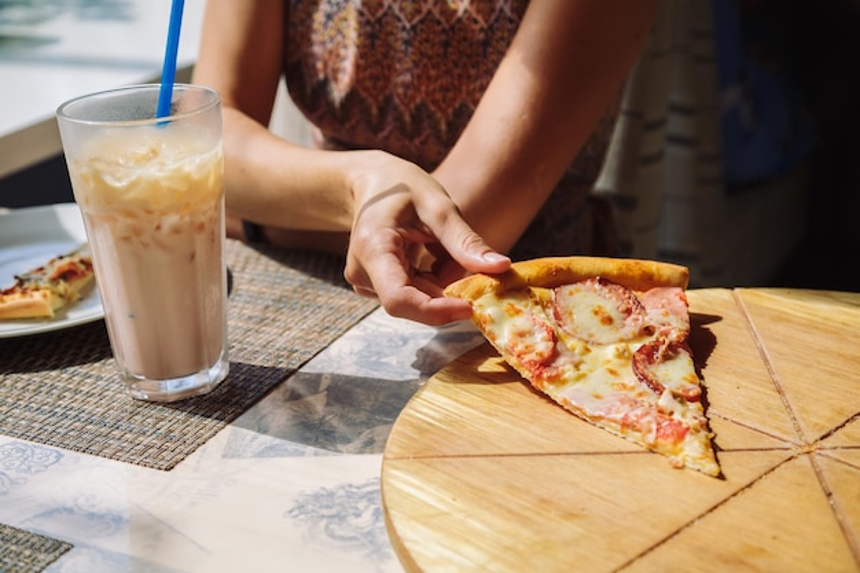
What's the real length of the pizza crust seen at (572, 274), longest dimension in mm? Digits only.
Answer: 122
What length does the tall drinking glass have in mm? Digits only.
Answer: 145
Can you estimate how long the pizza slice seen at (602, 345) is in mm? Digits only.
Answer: 151
